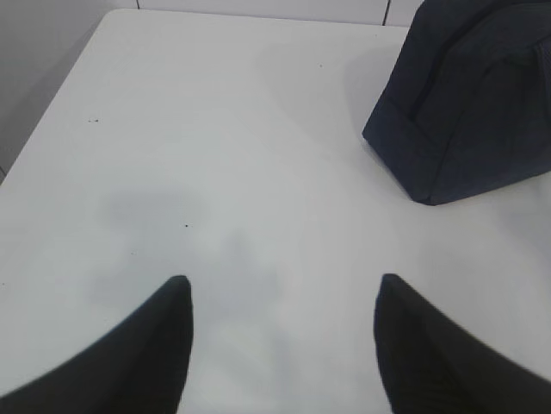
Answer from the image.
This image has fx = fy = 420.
<question>gripper pushed 20 centimetres where it points... still short of the lunch bag seen at (469, 104)? Return a boolean.</question>
<answer>true</answer>
<question>For the lunch bag seen at (469, 104), what's the left/right correction for the gripper? I need it in cm.</question>
<answer>16.2 to the right</answer>
<question>Would you say the end effector should go up or down, in its camera view, to point directly at the lunch bag seen at (469, 104)?</question>
<answer>up</answer>
